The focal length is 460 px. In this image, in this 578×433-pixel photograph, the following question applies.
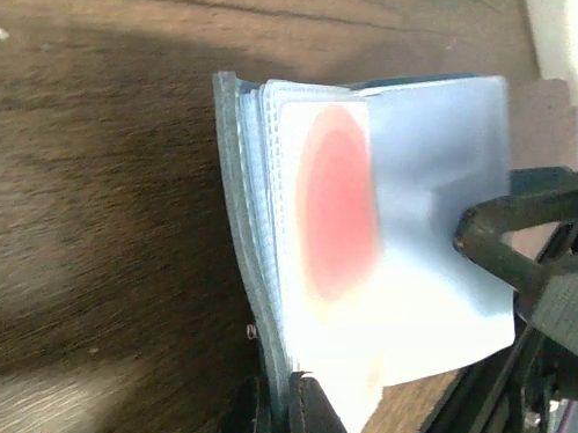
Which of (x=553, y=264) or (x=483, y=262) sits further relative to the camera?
(x=483, y=262)

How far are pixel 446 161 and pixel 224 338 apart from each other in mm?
91

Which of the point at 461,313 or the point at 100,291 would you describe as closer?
the point at 100,291

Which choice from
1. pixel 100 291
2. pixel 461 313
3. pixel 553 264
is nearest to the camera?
pixel 100 291

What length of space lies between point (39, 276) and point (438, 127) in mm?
121

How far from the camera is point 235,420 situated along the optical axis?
7.1cm

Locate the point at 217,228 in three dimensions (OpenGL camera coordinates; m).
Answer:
(-0.018, -0.003, -0.112)

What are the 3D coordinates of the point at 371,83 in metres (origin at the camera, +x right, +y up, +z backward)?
(0.025, 0.041, -0.144)

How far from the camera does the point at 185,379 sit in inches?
4.09

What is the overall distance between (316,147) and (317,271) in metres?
0.03

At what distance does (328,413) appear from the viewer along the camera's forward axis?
74 mm

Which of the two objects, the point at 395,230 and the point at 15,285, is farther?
the point at 395,230

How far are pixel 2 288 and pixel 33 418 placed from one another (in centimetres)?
2.4

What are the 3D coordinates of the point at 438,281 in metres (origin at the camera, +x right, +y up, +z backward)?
(0.050, -0.022, -0.151)

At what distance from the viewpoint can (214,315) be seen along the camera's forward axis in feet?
0.36

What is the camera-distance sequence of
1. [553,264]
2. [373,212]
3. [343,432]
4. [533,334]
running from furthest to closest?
[533,334] → [373,212] → [553,264] → [343,432]

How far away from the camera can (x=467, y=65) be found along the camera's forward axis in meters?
0.26

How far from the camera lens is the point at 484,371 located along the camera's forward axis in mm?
302

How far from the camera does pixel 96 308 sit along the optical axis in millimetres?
87

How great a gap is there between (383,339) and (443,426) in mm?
152

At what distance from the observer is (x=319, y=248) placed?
102mm

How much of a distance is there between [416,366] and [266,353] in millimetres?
83

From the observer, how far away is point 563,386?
14.59 inches
